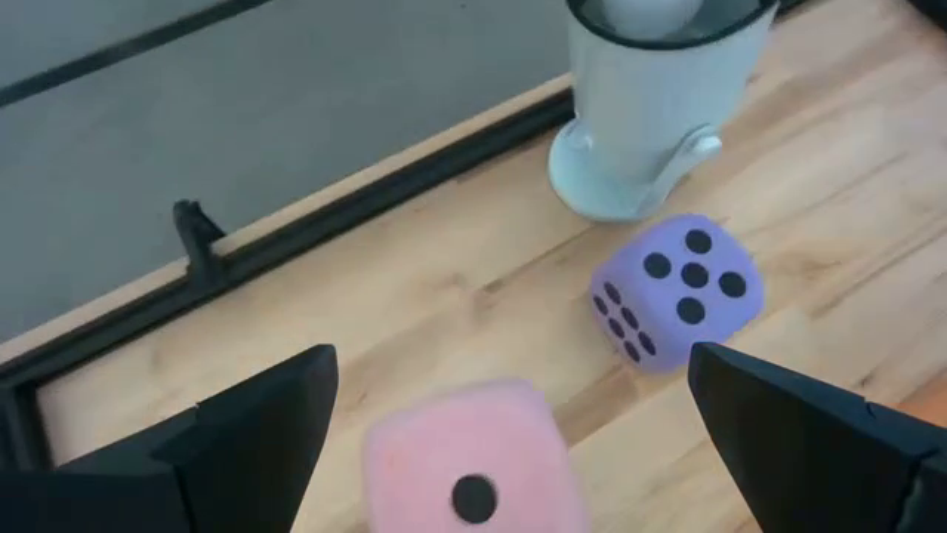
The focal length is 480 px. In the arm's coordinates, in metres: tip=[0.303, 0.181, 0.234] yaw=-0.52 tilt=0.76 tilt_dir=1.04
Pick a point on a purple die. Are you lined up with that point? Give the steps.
Purple die: at (675, 293)
Going straight down, the gripper lands at: (502, 406)
Error right in the picture ≈ 0.109 m
Error up in the picture ≈ 0.076 m
Picture right, in the arm's axes = (cos(yaw), sin(yaw)) = (cos(-0.52), sin(-0.52)) = (0.868, -0.497)
Picture up, in the arm's axes = (-sin(yaw), cos(yaw)) = (0.497, 0.868)
Move = error right · picture right + error up · picture up = 0.109 · (0.868, -0.497) + 0.076 · (0.497, 0.868) = (0.132, 0.012) m
New position = tip + move = (0.303, 0.181) + (0.132, 0.012) = (0.435, 0.193) m
Distance to move = √(0.132² + 0.012²) = 0.133 m
Lined up (within 0.02 m)? 0.133 ≥ 0.02, so no
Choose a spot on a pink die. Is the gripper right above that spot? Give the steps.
Pink die: at (468, 473)
Going straight down, the gripper lands at: (502, 406)
Error right in the picture ≈ -0.013 m
Error up in the picture ≈ -0.024 m
Picture right, in the arm's axes = (cos(yaw), sin(yaw)) = (cos(-0.52), sin(-0.52)) = (0.868, -0.497)
Picture up, in the arm's axes = (-sin(yaw), cos(yaw)) = (0.497, 0.868)
Move = error right · picture right + error up · picture up = -0.013 · (0.868, -0.497) + (-0.024) · (0.497, 0.868) = (-0.023, -0.014) m
New position = tip + move = (0.303, 0.181) + (-0.023, -0.014) = (0.280, 0.167) m
Distance to move = √((-0.023)² + (-0.014)²) = 0.027 m
Lined up (within 0.02 m)? 0.027 ≥ 0.02, so no
